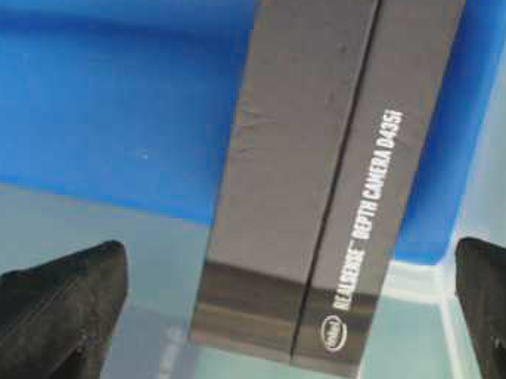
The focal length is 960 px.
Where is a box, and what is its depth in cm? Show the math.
Pixel: (338, 115)
Edges: (240, 88), (427, 131)
Apparent size = √((427 − 240)² + (131 − 88)²) = 192 px
Actual size ≈ 5.1 cm
Depth = focal length × actual size ÷ apparent size = 960 × 5.1 ÷ 192 = 25.5 cm
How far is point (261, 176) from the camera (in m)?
0.264
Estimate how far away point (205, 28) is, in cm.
34.0
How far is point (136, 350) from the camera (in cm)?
31.2
